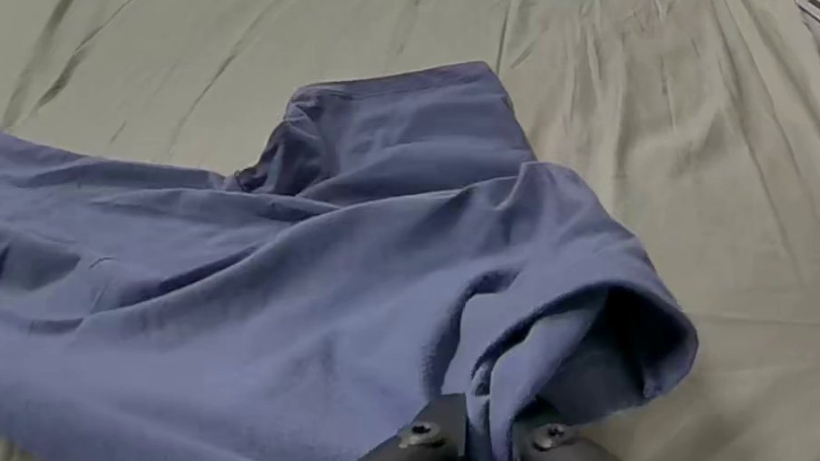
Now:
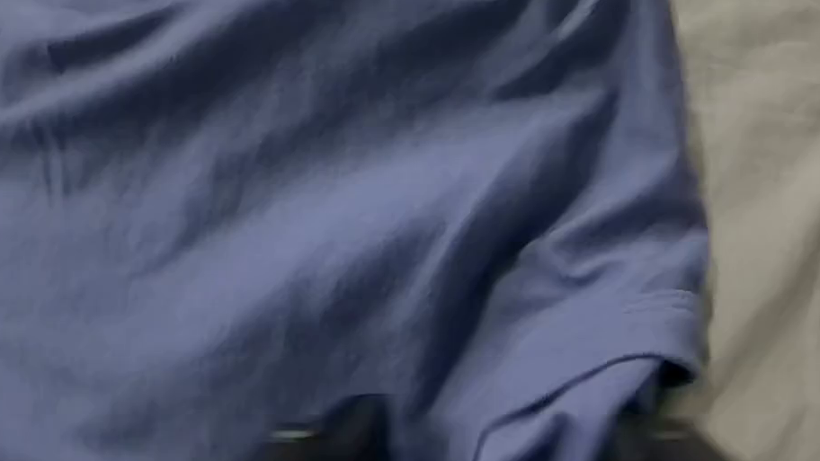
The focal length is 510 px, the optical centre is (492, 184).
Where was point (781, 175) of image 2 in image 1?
out of view
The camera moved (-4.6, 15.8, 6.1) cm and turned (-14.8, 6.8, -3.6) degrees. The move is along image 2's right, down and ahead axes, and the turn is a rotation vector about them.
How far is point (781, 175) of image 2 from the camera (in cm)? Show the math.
Match in image 1: out of view, so can't triangulate
Depth ≈ 19.3 cm
